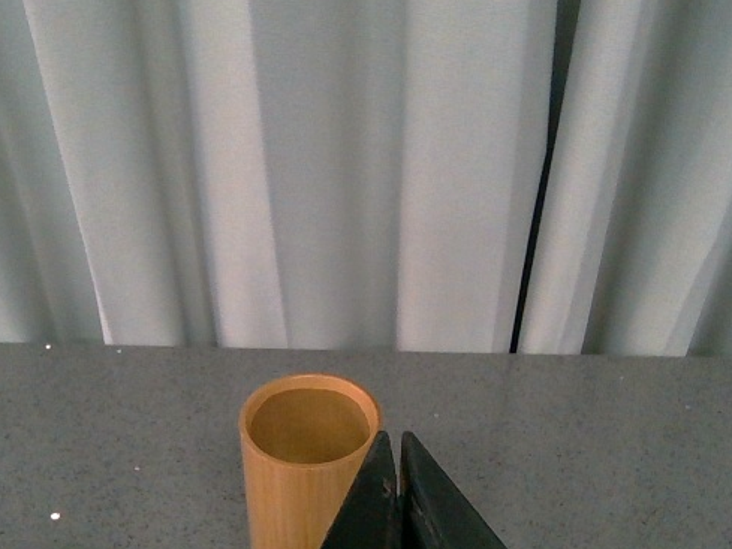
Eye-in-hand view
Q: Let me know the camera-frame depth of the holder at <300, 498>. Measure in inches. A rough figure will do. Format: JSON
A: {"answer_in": 12}
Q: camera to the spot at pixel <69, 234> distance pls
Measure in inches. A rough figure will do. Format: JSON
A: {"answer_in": 24}
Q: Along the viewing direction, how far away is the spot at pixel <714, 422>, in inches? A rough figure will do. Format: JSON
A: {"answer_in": 21}
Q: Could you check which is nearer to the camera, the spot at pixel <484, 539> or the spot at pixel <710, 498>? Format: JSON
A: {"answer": "spot at pixel <484, 539>"}
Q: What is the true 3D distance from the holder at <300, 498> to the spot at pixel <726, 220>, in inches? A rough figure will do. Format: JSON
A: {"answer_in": 19}
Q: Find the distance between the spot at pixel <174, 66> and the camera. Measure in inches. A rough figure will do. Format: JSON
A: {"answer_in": 21}
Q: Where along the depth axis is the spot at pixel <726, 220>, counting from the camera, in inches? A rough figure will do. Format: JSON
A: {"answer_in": 22}
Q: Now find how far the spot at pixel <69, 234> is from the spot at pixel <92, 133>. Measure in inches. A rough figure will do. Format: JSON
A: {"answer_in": 6}
